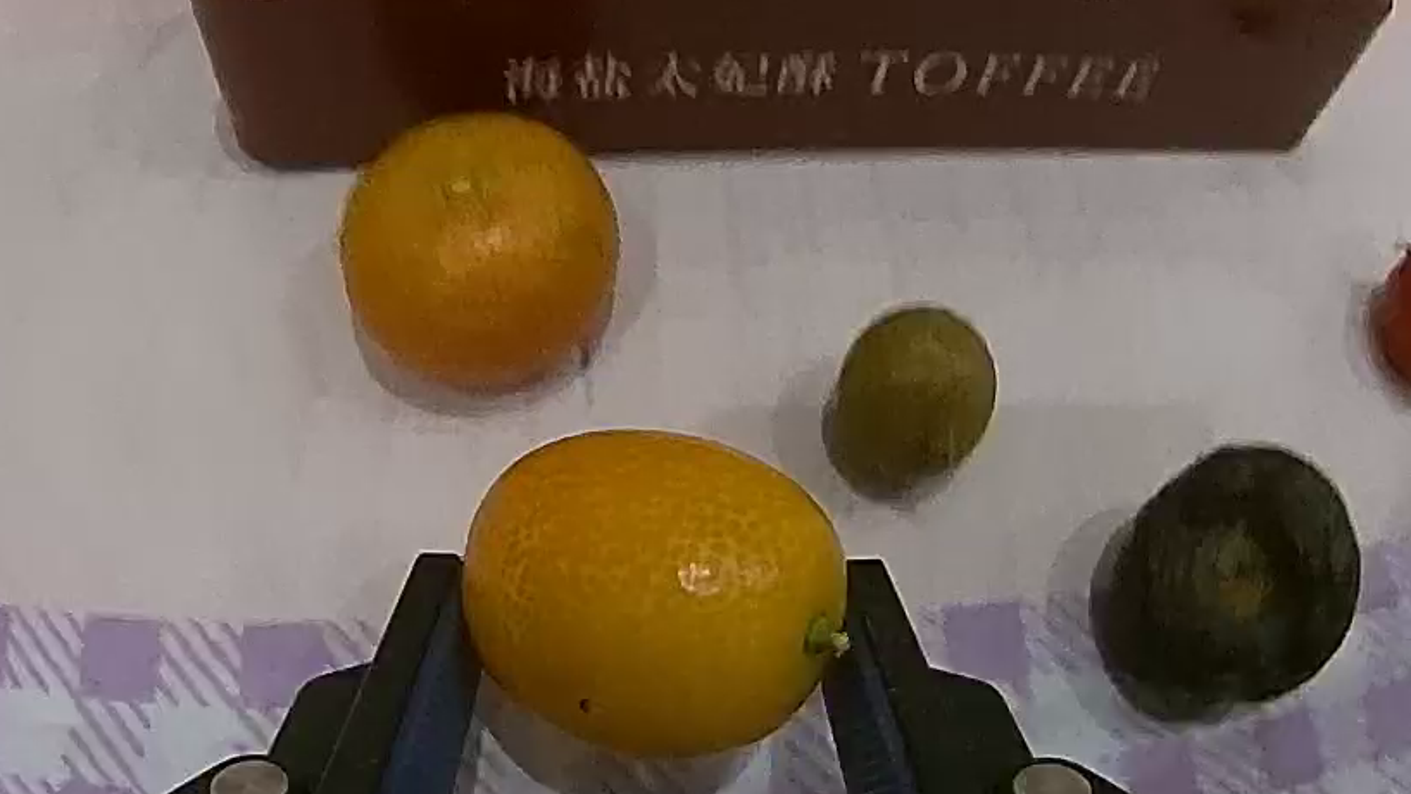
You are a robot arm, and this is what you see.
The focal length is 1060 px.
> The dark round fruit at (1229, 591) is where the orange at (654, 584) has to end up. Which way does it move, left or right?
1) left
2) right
2)
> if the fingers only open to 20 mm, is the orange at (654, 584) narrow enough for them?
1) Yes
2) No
2)
